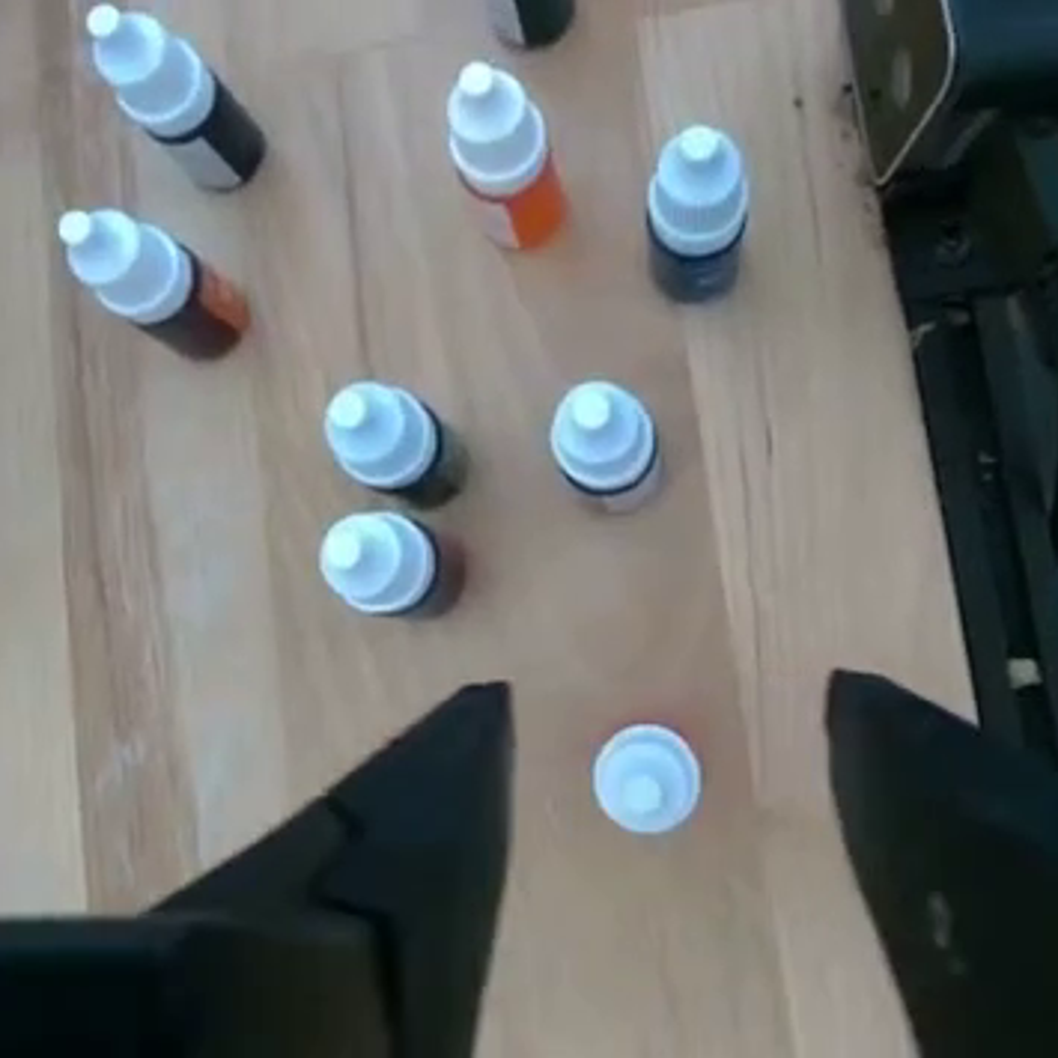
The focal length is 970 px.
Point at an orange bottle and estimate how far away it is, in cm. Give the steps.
Position in the image: (496, 147)
Edge pixels: (457, 167), (546, 143)
Apparent span = sqrt((546 - 457)^2 + (167 - 143)^2) = 92 px
Actual span: about 1.7 cm
Distance = focal length * actual span / apparent span = 970 * 1.7 / 92 = 17.9 cm
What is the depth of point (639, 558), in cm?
19.7
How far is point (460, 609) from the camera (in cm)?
20.0
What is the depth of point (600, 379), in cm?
20.2
